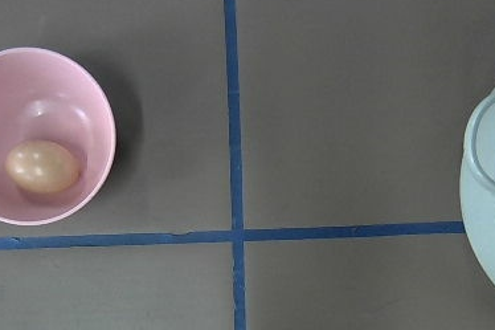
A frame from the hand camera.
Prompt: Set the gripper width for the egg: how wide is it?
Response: About 6.0 centimetres across.

